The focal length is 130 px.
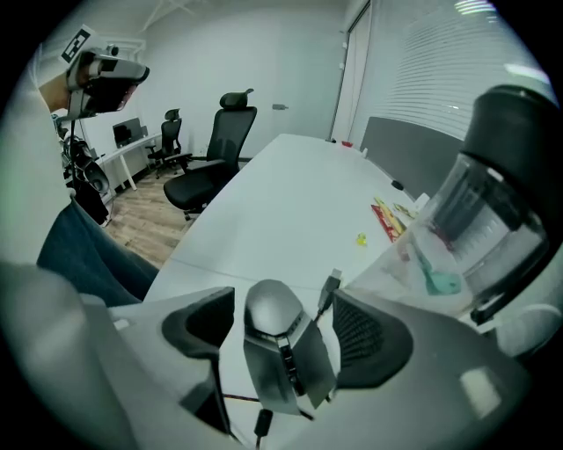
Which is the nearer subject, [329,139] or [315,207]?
[315,207]

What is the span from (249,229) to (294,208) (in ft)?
0.324

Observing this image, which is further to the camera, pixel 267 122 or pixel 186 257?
pixel 267 122

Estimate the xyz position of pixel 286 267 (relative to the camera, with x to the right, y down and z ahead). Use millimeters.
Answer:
(5, 57, 166)

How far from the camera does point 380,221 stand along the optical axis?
25.1 cm

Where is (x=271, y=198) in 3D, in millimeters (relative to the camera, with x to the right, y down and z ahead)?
(-24, -54, 277)

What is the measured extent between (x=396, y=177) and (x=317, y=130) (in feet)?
6.201

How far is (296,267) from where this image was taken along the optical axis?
6.58 inches

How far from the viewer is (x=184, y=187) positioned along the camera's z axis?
820 mm

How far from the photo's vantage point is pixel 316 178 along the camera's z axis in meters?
0.369

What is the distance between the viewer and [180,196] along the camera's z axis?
74.2 centimetres

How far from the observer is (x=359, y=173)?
1.505 ft

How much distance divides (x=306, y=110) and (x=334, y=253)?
2.296 metres

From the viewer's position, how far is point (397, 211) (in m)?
0.287

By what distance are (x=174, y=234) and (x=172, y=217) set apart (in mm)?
295

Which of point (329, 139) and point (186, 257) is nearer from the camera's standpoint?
point (186, 257)

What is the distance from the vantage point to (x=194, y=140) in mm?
2247

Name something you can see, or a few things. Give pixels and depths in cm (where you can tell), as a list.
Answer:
- loose USB plug (332, 286): 13.8 cm
- mouse (271, 310)
